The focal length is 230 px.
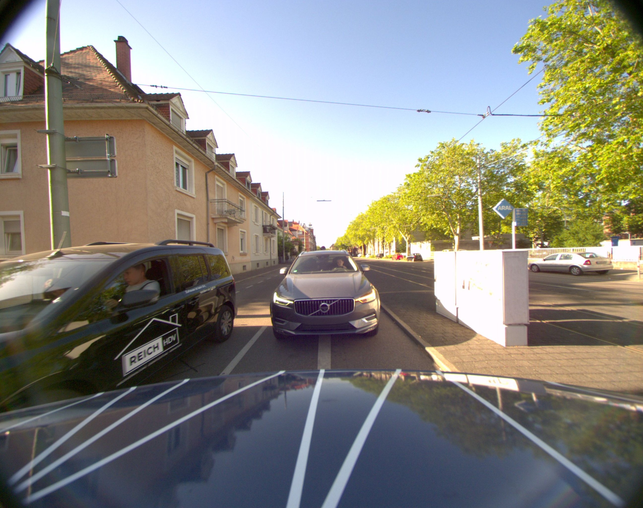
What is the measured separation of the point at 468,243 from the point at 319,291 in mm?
48689

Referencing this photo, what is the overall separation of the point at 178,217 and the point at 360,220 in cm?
6896

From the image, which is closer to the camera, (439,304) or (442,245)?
(439,304)

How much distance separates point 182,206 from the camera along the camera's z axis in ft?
38.1

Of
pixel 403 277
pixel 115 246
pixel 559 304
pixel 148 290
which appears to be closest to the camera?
pixel 148 290

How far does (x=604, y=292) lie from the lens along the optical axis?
776 centimetres

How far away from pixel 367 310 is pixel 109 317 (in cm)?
314

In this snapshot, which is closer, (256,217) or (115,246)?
(115,246)

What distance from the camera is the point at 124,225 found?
9.21 meters

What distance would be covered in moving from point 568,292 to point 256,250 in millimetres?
23180

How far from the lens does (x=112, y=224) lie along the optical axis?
9.21 m

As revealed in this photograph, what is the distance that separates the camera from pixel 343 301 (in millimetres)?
3506

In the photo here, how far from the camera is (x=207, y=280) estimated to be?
3.75 m

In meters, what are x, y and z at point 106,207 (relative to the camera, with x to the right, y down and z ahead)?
(-8.81, -1.99, 9.19)

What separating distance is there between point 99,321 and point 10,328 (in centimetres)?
72

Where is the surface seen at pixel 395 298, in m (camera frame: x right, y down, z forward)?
(2.46, 1.43, 7.65)

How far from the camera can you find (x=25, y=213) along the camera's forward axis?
30.3 ft

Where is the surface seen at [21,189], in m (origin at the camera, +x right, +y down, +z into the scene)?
(-12.24, -2.71, 9.18)

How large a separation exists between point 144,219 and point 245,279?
23.7 feet

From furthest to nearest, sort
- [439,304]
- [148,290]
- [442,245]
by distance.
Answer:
1. [442,245]
2. [439,304]
3. [148,290]

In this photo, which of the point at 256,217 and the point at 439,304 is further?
the point at 256,217

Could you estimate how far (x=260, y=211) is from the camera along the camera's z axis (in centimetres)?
2557

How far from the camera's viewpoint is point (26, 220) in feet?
30.3
